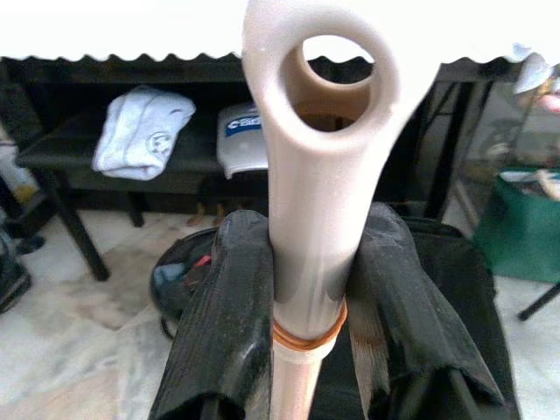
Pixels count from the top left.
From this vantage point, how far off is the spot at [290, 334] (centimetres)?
10.1 centimetres.
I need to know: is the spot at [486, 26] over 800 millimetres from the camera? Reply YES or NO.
NO.
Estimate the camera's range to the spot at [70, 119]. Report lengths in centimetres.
87.3 centimetres.
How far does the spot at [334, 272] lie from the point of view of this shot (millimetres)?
82 millimetres.
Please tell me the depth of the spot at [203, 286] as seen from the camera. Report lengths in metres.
0.069 metres.
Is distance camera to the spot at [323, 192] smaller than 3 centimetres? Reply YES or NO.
NO.
